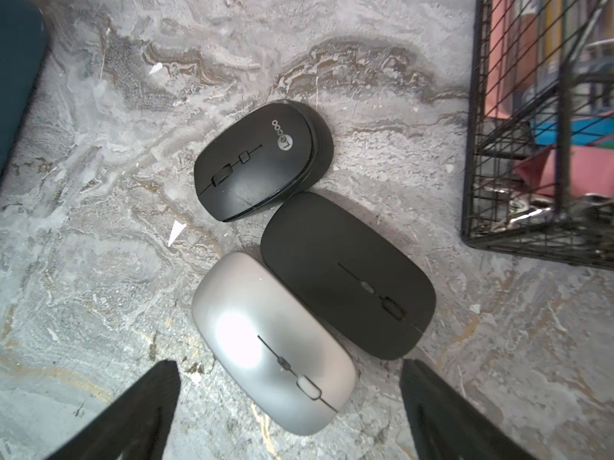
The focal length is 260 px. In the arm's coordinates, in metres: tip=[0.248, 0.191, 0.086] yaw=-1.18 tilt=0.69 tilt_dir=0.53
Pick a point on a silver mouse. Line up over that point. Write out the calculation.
Silver mouse: at (273, 342)
Spot straight below the gripper: (304, 343)
Error right in the image ≈ -0.017 m
Error up in the image ≈ 0.000 m
Image right, in the arm's axes = (cos(yaw), sin(yaw)) = (cos(-1.18), sin(-1.18)) = (0.381, -0.925)
Image up, in the arm's axes = (-sin(yaw), cos(yaw)) = (0.925, 0.381)
Move = error right × image right + error up × image up = -0.017 × (0.381, -0.925) + 0.000 × (0.925, 0.381) = (-0.006, 0.016) m
Goal = tip + move = (0.248, 0.191) + (-0.006, 0.016) = (0.242, 0.207) m
Length of the move = √((-0.006)² + 0.016²) = 0.017 m
Already lined up (within 0.02 m)? 0.017 < 0.02, so yes
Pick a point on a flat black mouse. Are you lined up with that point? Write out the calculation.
Flat black mouse: at (349, 274)
Spot straight below the gripper: (304, 343)
Error right in the image ≈ 0.027 m
Error up in the image ≈ 0.036 m
Image right, in the arm's axes = (cos(yaw), sin(yaw)) = (cos(-1.18), sin(-1.18)) = (0.381, -0.925)
Image up, in the arm's axes = (-sin(yaw), cos(yaw)) = (0.925, 0.381)
Move = error right × image right + error up × image up = 0.027 × (0.381, -0.925) + 0.036 × (0.925, 0.381) = (0.044, -0.011) m
Goal = tip + move = (0.248, 0.191) + (0.044, -0.011) = (0.292, 0.180) m
Length of the move = √(0.044² + (-0.011)²) = 0.045 m
Lined up (within 0.02 m)? 0.045 ≥ 0.02, so no
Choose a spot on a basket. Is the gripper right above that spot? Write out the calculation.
Basket: at (536, 248)
Spot straight below the gripper: (304, 343)
Error right in the image ≈ 0.144 m
Error up in the image ≈ 0.052 m
Image right, in the arm's axes = (cos(yaw), sin(yaw)) = (cos(-1.18), sin(-1.18)) = (0.381, -0.925)
Image up, in the arm's axes = (-sin(yaw), cos(yaw)) = (0.925, 0.381)
Move = error right × image right + error up × image up = 0.144 × (0.381, -0.925) + 0.052 × (0.925, 0.381) = (0.103, -0.113) m
Goal = tip + move = (0.248, 0.191) + (0.103, -0.113) = (0.351, 0.078) m
Length of the move = √(0.103² + (-0.113)²) = 0.153 m
Lined up (within 0.02 m)? 0.153 ≥ 0.02, so no
